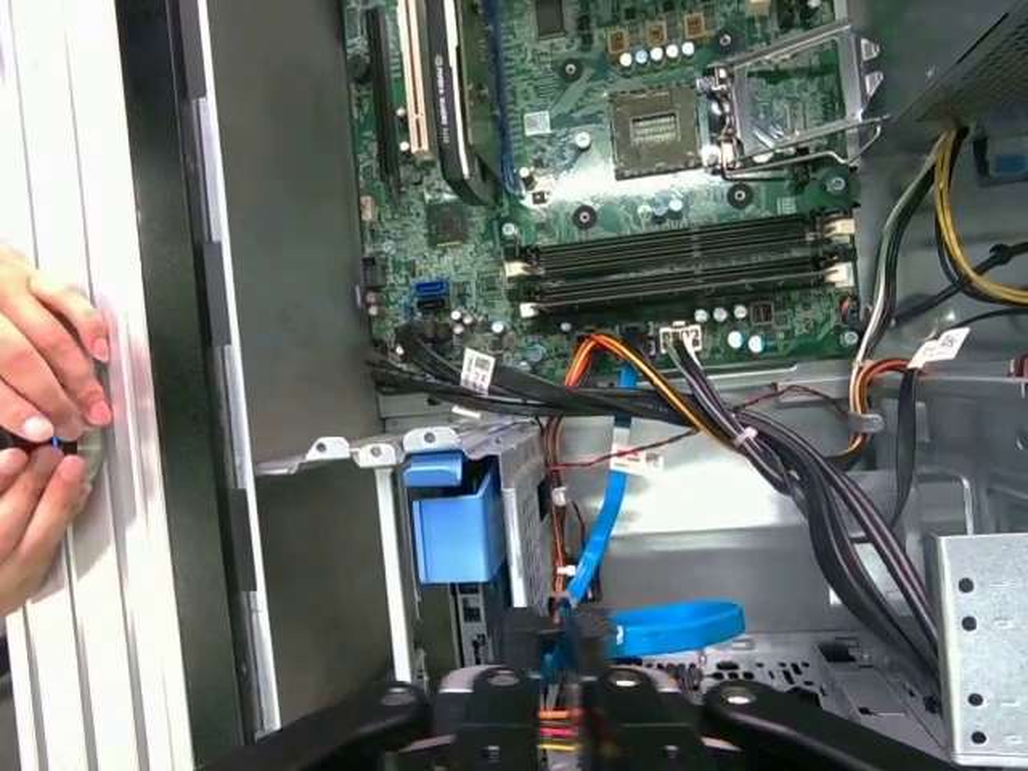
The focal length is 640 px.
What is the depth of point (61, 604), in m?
0.414
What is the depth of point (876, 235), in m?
0.299
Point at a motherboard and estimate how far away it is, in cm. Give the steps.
Location: (580, 167)
Opposite edges: (360, 189), (856, 189)
Size in pixels = 856 - 360 = 496 px
Real size ~ 24.8 cm
Depth = focal length * real size / size in pixels = 640 * 24.8 / 496 = 32.0 cm
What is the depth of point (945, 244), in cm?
26.7
